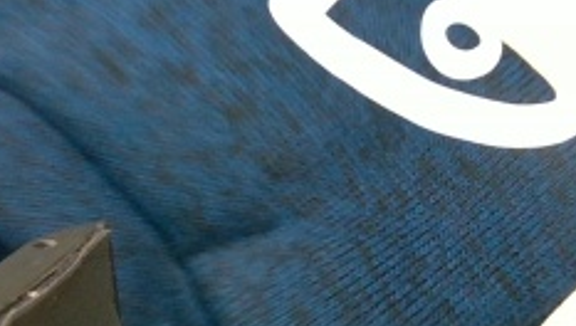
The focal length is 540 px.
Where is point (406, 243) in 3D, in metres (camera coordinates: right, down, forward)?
(0.031, 0.021, 0.135)

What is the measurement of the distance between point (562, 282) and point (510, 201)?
0.03 meters

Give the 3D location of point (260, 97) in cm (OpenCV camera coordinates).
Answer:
(-0.7, -1.8, 15.4)

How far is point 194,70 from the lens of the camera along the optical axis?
159 millimetres

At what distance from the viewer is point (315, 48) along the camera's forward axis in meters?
0.16

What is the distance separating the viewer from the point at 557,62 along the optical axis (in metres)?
0.17

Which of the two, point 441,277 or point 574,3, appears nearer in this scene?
point 441,277

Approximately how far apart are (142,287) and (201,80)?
0.208 ft

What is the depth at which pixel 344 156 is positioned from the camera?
0.483ft

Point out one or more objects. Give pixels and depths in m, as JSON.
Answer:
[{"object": "garment", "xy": [302, 233], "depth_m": 0.139}]

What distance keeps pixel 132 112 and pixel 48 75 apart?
0.093 ft

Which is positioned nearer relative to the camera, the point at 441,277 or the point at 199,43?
the point at 441,277

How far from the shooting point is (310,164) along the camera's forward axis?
0.15 m

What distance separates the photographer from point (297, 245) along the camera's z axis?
137mm

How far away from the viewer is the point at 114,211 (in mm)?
136

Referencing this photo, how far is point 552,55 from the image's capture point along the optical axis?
170mm

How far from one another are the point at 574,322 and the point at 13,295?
0.13 meters

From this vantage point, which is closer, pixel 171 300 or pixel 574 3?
pixel 171 300
